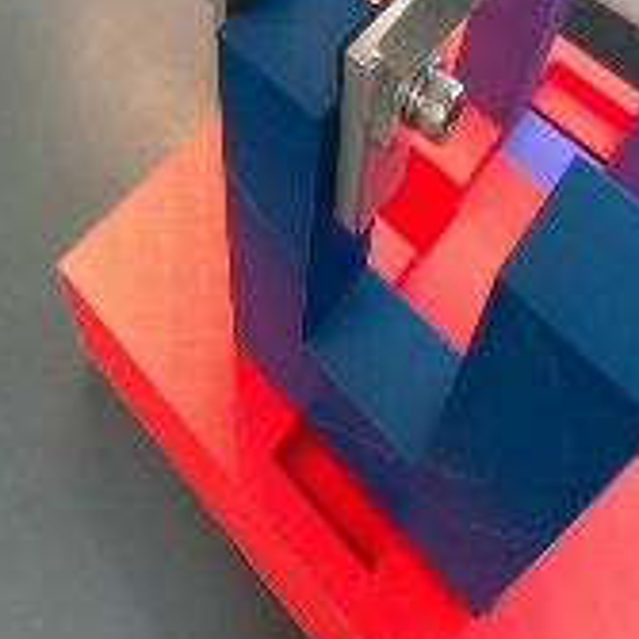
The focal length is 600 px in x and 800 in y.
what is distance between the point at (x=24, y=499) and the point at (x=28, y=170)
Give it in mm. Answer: 129 mm.
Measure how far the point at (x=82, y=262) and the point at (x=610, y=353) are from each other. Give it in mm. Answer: 175 mm.
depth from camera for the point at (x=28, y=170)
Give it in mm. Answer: 290 mm.
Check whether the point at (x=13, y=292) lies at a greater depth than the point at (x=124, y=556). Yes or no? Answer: Yes.
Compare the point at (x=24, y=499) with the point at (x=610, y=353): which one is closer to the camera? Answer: The point at (x=610, y=353).
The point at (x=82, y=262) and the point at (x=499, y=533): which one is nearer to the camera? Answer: The point at (x=499, y=533).
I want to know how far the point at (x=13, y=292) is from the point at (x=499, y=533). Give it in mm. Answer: 220 mm.
